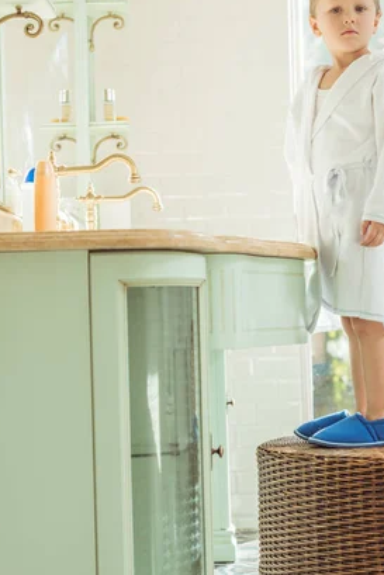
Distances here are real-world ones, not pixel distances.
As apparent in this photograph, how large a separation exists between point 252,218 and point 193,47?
63 centimetres

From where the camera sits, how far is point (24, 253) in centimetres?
184

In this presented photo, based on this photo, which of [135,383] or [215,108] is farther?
[215,108]

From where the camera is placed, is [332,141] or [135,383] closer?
[135,383]

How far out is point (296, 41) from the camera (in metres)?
3.86

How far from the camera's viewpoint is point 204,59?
371 centimetres

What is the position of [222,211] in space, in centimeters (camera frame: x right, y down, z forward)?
(11, -26, 366)

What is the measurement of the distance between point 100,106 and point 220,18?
573 millimetres

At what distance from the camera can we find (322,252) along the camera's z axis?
2.39 meters

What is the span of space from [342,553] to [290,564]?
145 mm

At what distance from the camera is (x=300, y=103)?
8.55ft

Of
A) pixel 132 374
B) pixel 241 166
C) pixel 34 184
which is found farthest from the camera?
pixel 241 166

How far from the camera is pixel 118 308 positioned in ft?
6.00

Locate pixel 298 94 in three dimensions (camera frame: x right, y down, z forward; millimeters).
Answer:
(261, -470, 2620)

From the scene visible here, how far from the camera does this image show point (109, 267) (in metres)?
1.83

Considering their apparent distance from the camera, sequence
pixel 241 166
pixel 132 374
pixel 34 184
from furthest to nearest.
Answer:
pixel 241 166 > pixel 34 184 > pixel 132 374

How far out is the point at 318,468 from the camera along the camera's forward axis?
7.29 feet

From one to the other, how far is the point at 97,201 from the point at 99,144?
27 centimetres

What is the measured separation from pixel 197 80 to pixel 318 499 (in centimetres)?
189

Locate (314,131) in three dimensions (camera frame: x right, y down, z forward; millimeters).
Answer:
(283, -361, 2488)

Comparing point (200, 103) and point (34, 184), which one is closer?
point (34, 184)

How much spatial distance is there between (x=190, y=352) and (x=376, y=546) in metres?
0.62

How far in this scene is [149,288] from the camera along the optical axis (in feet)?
6.09
